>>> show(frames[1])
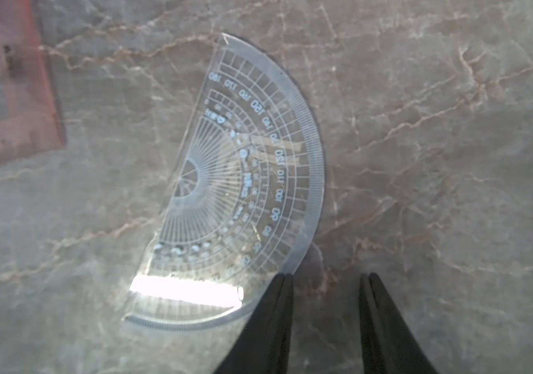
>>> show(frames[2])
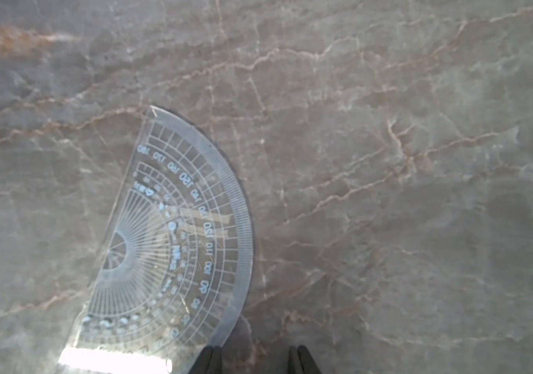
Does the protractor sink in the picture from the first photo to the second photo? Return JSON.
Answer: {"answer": "yes"}
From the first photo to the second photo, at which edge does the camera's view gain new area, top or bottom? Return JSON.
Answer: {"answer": "top"}
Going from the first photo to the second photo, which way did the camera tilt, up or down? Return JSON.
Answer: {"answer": "up"}
